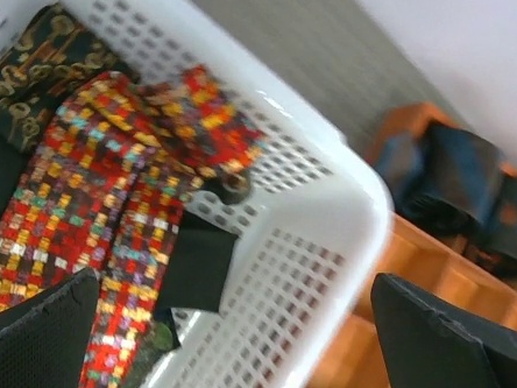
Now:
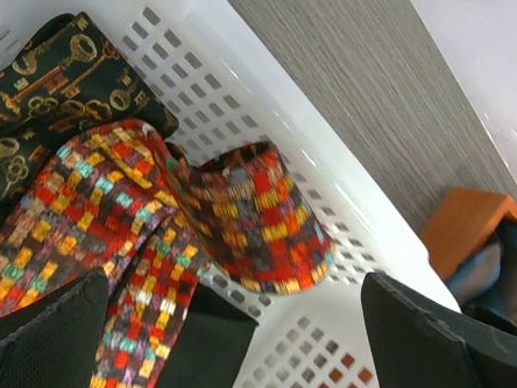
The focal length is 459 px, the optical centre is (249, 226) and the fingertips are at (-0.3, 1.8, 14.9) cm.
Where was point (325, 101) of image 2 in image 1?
[265, 52]
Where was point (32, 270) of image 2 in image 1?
[51, 200]
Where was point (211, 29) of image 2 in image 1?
out of view
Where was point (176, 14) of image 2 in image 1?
out of view
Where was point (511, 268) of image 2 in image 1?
[439, 158]
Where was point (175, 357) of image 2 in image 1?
[173, 261]
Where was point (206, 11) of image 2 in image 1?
out of view
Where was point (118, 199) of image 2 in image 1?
[109, 145]
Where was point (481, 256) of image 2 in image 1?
[410, 151]
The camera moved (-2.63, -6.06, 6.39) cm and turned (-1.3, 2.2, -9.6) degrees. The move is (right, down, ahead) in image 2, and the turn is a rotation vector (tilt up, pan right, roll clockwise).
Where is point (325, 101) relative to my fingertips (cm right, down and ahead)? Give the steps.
Same point in image 1: (265, 52)
Lens distortion: small
Without the rotation = (265, 52) rotated by (1.3, -2.2, 9.6) degrees = (277, 44)
Parallax in y = 44 − 101 = -57 px
Pixels from centre = 44 − 226 = -182 px
Depth = (focal length × move down − pixels from centre × move ahead) / parallax = (459 × (-6.06) − (-182) × 6.39) / (-57) = (-2781.54 − (-1162.98)) / (-57) = -1618.56 / (-57) = 28.4 cm
Right of the camera = (x − centre x) × depth / focal length = (325 − 249) × 28.4 / 459 = 4.7 cm
Down from the camera = (y − centre y) × depth / focal length = (101 − 226) × 28.4 / 459 = -7.7 cm
Offset = (right, down, depth) − fingertips = (4.7, -7.7, 28.4) − (-0.3, 1.8, 14.9) = (5.0, -9.5, 13.5) cm
If I closed now, would that point be between the fingertips? no
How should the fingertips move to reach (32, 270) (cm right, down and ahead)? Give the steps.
Same point in image 1: (51, 200)
Lens distortion: small
Without the rotation = (51, 200) rotated by (1.3, -2.2, 9.6) degrees = (37, 154)
Parallax in y = 154 − 270 = -116 px
Pixels from centre = 154 − 226 = -72 px
Depth = (focal length × move down − pixels from centre × move ahead) / parallax = (459 × (-6.06) − (-72) × 6.39) / (-116) = (-2781.54 − (-460.08)) / (-116) = -2321.46 / (-116) = 20.0 cm
Right of the camera = (x − centre x) × depth / focal length = (32 − 249) × 20.0 / 459 = -9.5 cm
Down from the camera = (y − centre y) × depth / focal length = (270 − 226) × 20.0 / 459 = 1.9 cm
Offset = (right, down, depth) − fingertips = (-9.5, 1.9, 20.0) − (-0.3, 1.8, 14.9) = (-9.2, 0.1, 5.1) cm
If I closed now, would that point be between the fingertips? no
